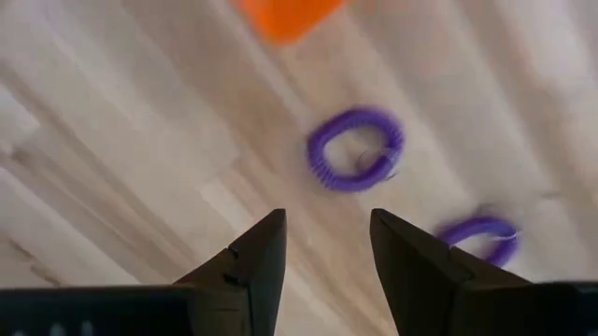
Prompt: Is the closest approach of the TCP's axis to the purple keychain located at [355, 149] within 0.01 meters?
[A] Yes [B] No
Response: B

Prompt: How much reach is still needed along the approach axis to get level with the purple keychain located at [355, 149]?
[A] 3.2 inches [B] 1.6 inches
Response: A

